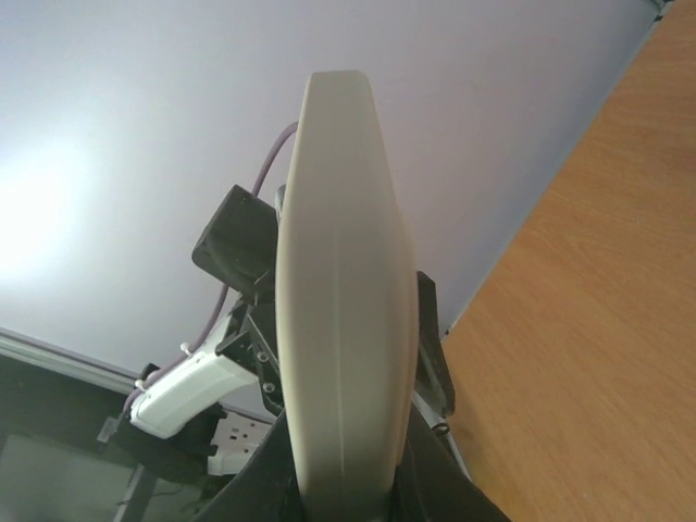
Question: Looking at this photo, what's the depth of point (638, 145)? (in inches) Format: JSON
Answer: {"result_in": 21.9}

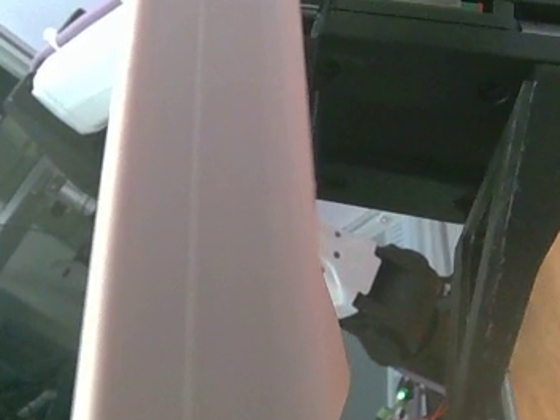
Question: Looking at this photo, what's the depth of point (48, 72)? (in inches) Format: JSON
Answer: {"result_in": 15.8}

